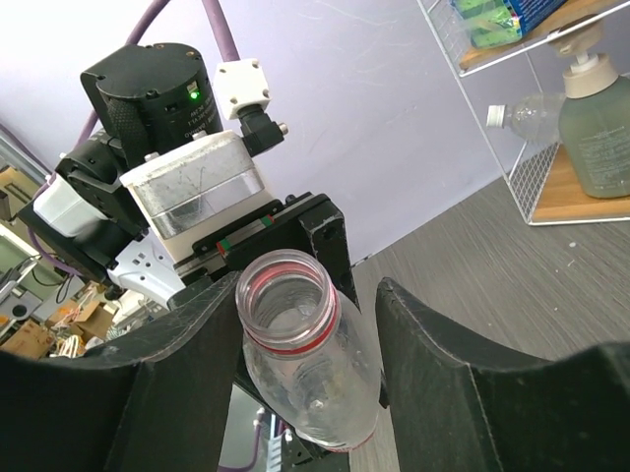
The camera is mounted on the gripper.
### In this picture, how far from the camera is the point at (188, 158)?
~13.3cm.

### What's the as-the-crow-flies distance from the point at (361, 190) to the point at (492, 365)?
~68.9cm.

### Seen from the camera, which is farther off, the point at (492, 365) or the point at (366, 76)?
The point at (366, 76).

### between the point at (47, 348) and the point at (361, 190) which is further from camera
The point at (47, 348).

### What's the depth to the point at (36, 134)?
~66.0cm.

